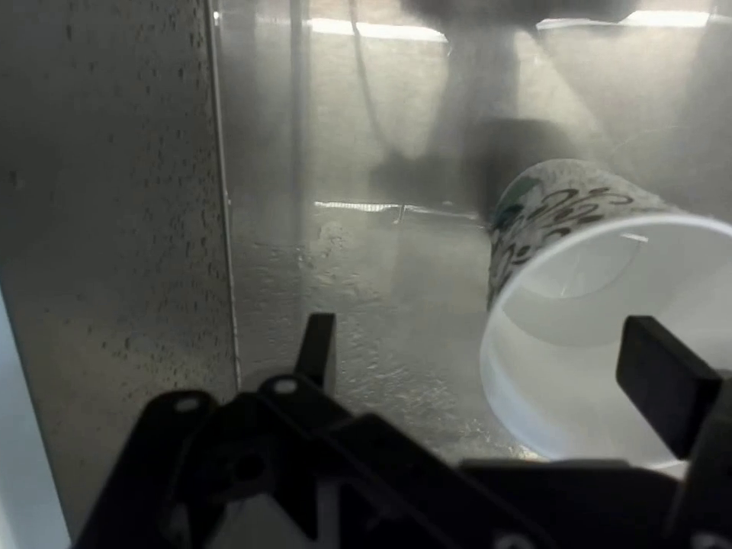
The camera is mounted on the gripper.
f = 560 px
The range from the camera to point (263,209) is 28cm.
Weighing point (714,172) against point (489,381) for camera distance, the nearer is point (489,381).
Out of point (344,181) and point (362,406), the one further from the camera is point (362,406).
